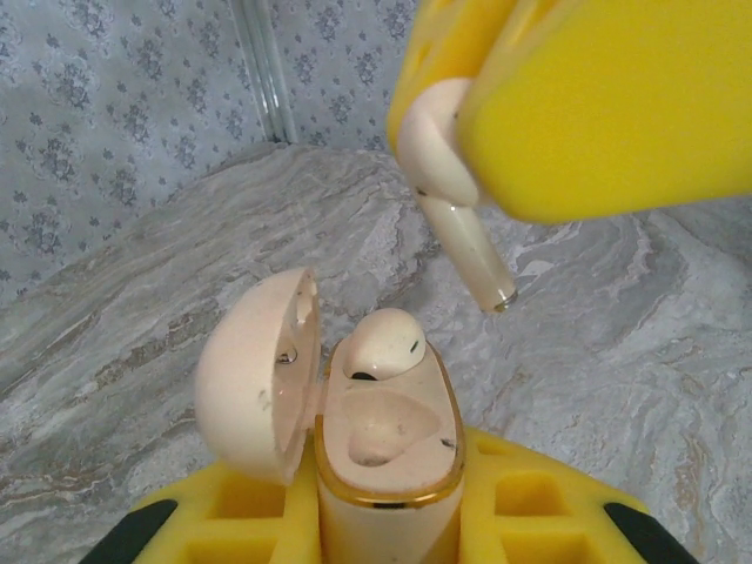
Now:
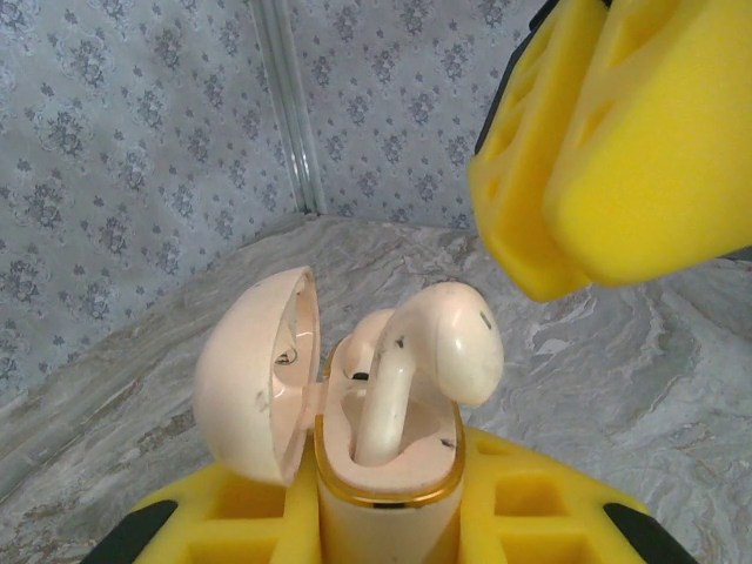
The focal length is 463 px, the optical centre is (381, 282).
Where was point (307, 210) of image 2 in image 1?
[276, 140]
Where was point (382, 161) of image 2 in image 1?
[355, 83]
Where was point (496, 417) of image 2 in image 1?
[478, 339]
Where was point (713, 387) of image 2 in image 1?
[701, 303]
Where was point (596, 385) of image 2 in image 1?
[582, 305]
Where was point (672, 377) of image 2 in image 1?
[660, 295]
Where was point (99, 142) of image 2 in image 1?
[29, 49]
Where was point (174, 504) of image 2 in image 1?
on the gripper
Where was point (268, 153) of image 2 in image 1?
[231, 74]
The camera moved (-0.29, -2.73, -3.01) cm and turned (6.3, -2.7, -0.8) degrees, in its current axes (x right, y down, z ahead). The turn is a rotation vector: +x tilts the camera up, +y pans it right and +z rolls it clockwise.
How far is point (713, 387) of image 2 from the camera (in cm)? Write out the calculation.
In image 1: (701, 303)
Lens distortion: small
Without the rotation = (701, 303) rotated by (-6.3, 2.7, 0.8) degrees = (738, 361)
Shift in y = 361 - 387 = -26 px
Pixels from centre = 361 - 282 = 79 px
Depth = (focal length · move down - pixels from centre · move ahead) / shift = (463 · (-2.73) - 79 · (-3.01)) / (-26) = (-1263.99 - (-237.79)) / (-26) = -1026.2 / (-26) = 39.5 cm
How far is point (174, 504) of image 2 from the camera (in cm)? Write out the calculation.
In image 1: it moves with the camera, so can't triangulate
Depth by eye ≈ 6.1 cm
